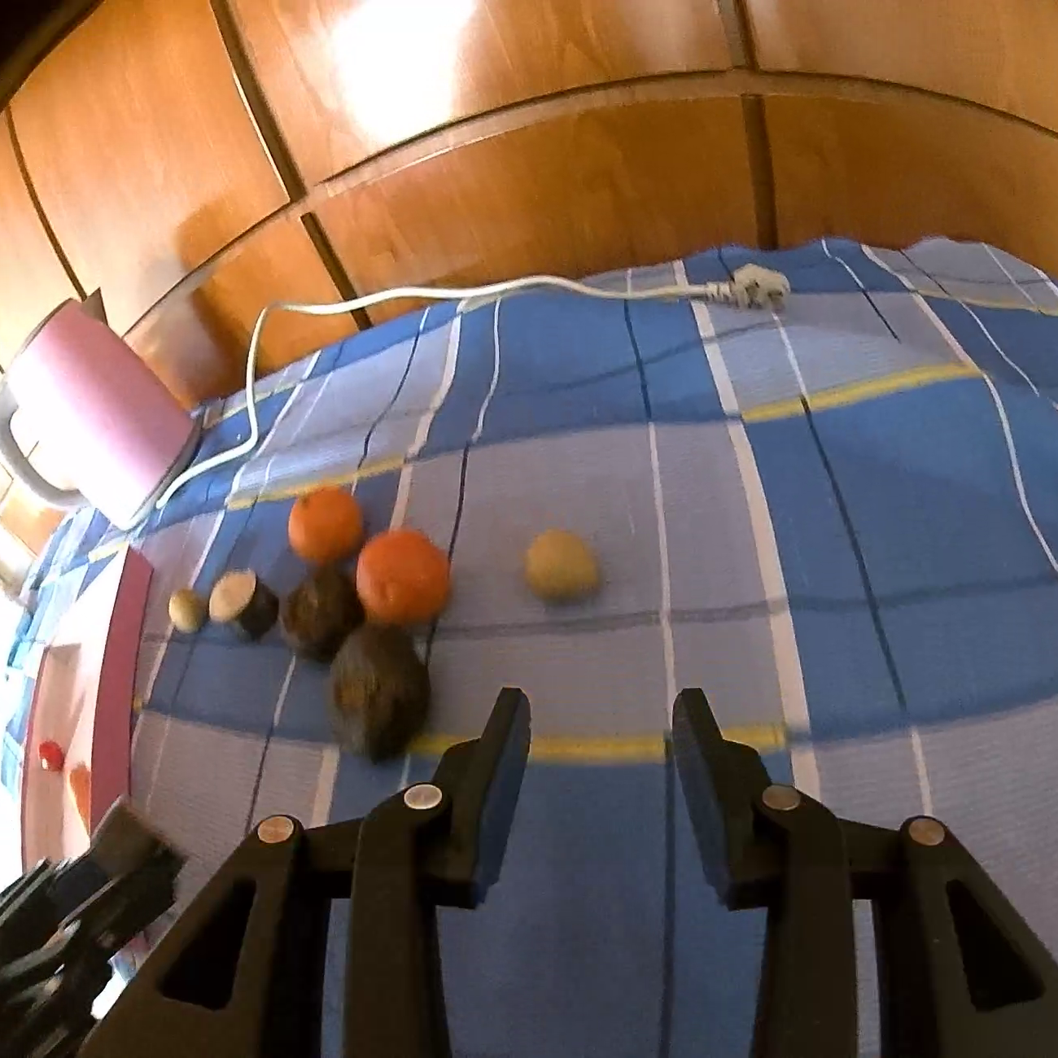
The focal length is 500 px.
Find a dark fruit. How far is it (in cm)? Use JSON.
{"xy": [378, 674], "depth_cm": 15.2}
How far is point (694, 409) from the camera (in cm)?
23.4
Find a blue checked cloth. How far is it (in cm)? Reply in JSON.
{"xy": [943, 538], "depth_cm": 16.4}
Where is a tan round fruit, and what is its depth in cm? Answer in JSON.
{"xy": [563, 570], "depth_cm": 17.5}
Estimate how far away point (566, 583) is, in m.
0.177
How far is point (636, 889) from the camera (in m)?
0.120
